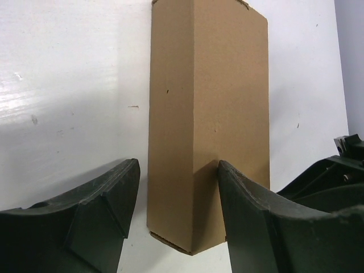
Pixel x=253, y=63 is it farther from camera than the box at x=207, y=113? Yes
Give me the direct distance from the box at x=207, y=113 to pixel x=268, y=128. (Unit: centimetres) ~7.7 cm
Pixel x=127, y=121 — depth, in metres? The camera is 0.164 m from pixel x=127, y=121.
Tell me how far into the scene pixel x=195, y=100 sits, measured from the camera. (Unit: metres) Depth: 0.136 m.
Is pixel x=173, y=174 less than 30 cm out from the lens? Yes
